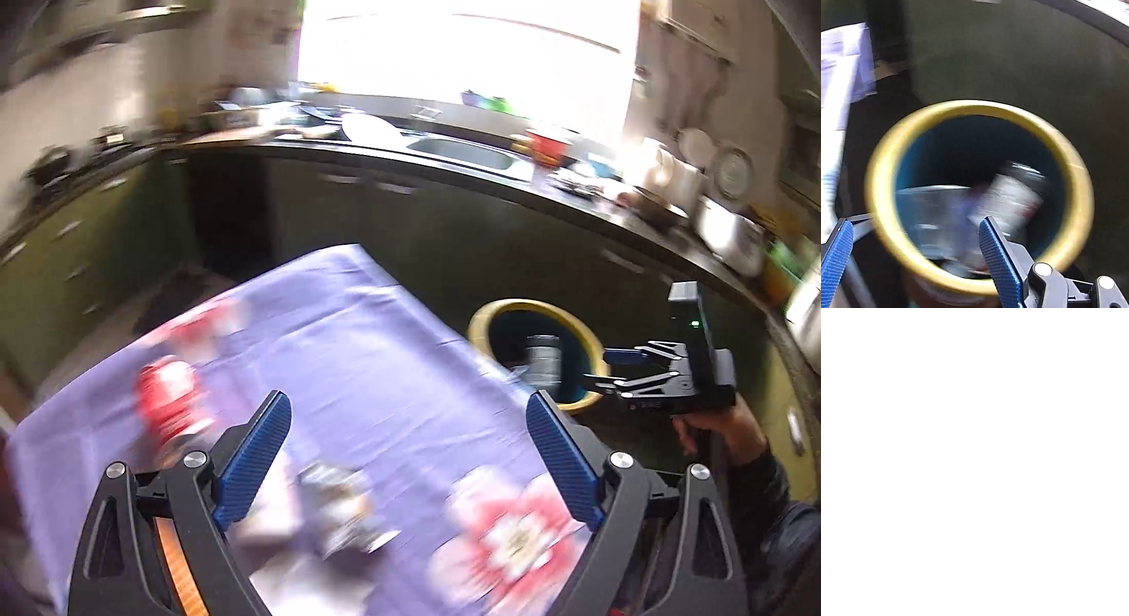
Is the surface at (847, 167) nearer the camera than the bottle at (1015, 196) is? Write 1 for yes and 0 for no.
0
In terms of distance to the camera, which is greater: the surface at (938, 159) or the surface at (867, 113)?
the surface at (867, 113)
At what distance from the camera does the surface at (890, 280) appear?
about 28 inches
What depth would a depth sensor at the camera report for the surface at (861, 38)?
about 13 inches
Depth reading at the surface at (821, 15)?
about 50 inches
